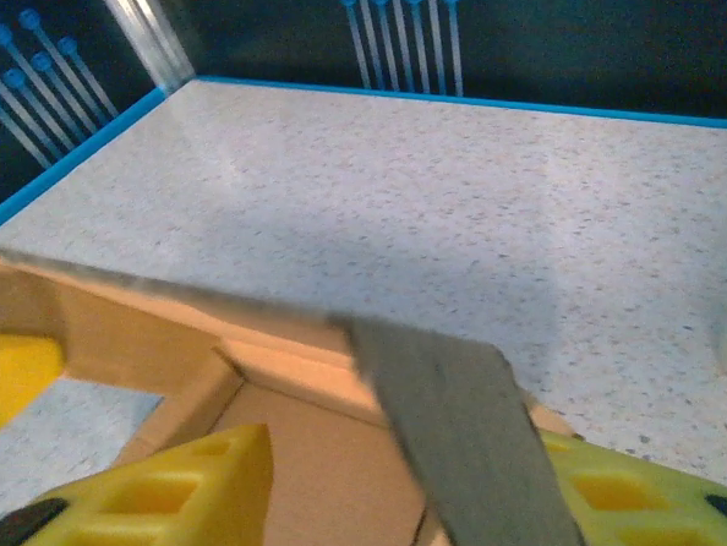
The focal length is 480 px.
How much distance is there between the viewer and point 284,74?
0.584 meters

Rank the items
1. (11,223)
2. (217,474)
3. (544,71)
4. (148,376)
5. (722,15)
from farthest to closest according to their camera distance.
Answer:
(11,223) > (544,71) > (722,15) > (148,376) > (217,474)

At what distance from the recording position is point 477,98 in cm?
46.2

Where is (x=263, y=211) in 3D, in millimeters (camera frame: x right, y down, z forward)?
(-84, -52, 408)

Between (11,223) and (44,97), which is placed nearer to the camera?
(11,223)

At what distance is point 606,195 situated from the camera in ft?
1.064

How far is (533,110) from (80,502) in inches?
17.12

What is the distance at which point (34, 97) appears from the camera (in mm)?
561

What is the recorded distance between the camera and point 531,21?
0.386 meters

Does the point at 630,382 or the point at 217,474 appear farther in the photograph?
the point at 630,382

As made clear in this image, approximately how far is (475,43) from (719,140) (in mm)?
211

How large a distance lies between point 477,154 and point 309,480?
0.275 m

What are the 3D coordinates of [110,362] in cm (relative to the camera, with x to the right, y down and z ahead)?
(-10.9, 3.9, 20.8)

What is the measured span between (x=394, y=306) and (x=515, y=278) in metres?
0.078

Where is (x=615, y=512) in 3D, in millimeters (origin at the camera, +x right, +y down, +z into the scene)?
(32, 30, 59)

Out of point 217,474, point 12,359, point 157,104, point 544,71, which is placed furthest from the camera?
point 157,104

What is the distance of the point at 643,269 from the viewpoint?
0.914ft

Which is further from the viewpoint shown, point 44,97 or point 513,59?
point 44,97

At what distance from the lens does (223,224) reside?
41.0 cm

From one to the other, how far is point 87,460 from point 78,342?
0.135 m

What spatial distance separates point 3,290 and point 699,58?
445mm

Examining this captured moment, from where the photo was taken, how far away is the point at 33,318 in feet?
0.601

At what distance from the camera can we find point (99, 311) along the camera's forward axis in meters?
0.196
